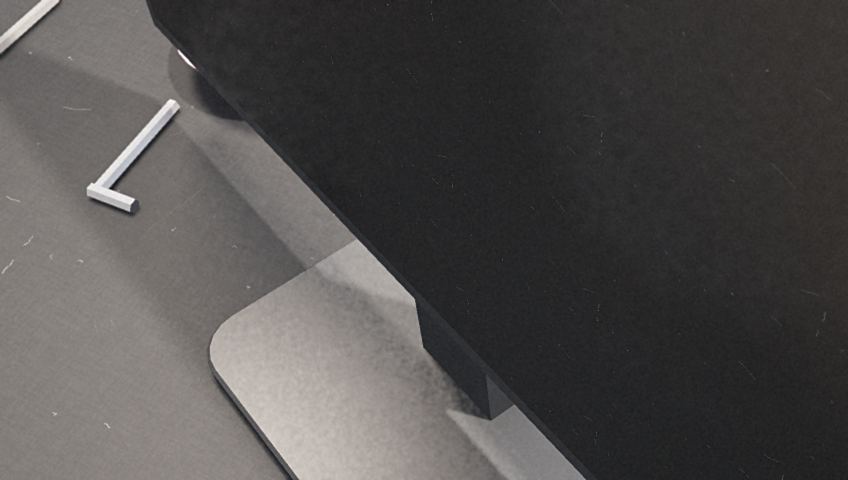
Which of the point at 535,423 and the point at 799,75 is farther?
the point at 535,423

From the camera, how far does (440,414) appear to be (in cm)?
58.5

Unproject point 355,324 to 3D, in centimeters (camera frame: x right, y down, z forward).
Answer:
(-3.5, 4.3, 62.4)

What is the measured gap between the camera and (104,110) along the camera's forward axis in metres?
0.761

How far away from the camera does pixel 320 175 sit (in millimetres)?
566

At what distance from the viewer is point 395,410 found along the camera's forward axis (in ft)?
1.933

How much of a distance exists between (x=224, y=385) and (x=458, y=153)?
0.247 metres

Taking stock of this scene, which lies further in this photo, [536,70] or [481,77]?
[481,77]

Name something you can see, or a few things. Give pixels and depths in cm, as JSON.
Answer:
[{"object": "hex key", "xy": [128, 159], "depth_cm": 72.3}]

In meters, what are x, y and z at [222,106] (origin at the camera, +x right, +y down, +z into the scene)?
(-0.124, -0.082, 0.752)

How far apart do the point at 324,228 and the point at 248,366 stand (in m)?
0.102

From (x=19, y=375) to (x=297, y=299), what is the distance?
15.0 cm

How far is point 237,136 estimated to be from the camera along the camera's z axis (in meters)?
0.734

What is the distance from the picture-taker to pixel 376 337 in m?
0.618

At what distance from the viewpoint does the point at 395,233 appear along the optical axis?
51.8cm

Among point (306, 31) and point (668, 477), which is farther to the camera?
point (306, 31)

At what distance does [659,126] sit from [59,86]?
56.6cm

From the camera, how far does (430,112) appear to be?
41.5 cm
